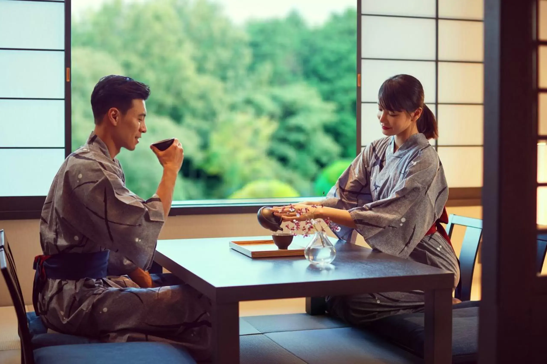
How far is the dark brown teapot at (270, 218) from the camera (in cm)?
271.1
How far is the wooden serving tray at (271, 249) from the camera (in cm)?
260.7
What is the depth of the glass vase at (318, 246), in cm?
228.9
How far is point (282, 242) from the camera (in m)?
2.60
